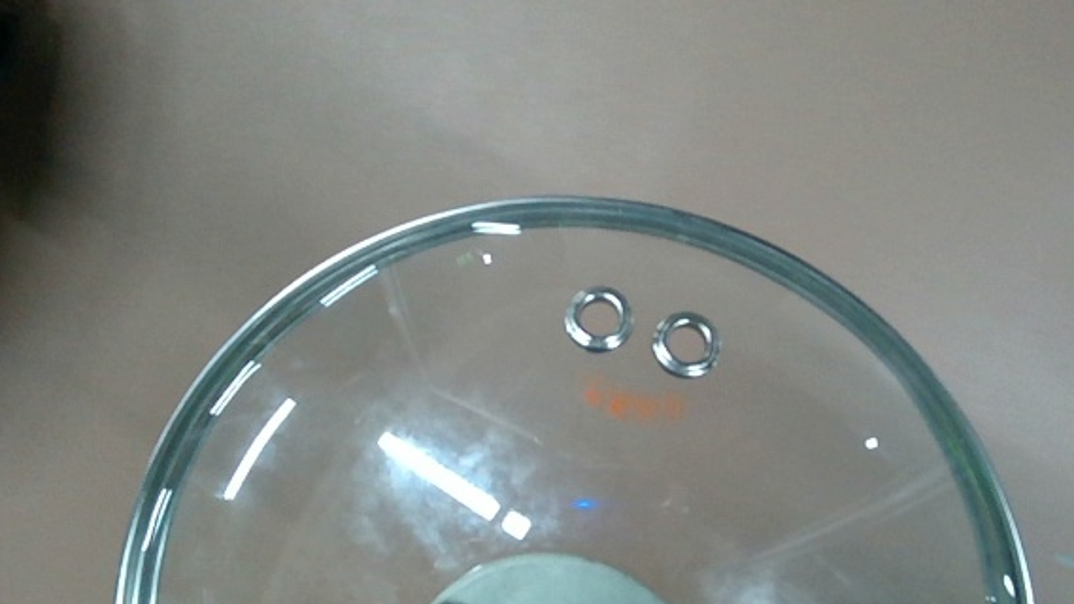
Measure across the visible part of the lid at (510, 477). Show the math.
Physical size ≈ 21.9 cm
Endpoints: (162, 441), (1014, 531)
Size in the image = sqrt((1014 - 162)^2 + (531 - 441)^2) = 857 px
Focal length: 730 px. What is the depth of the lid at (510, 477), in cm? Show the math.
Depth = focal length * physical size / size in the image = 730 * 21.9 / 857 = 18.7 cm
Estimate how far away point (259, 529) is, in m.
0.201
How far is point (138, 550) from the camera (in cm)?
19.3
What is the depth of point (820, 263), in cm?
42.2
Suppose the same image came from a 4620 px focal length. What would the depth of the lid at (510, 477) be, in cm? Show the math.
Depth = focal length * physical size / size in the image = 4620 * 21.9 / 857 = 118.1 cm
